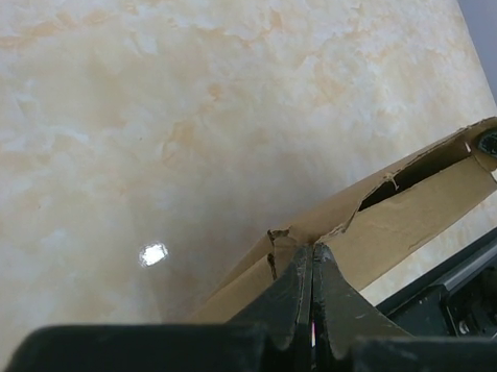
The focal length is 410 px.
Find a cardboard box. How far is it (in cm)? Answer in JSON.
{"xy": [384, 216], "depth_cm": 19.4}
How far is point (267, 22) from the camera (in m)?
0.37
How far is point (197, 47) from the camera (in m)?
0.31
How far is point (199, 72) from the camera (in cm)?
30.5
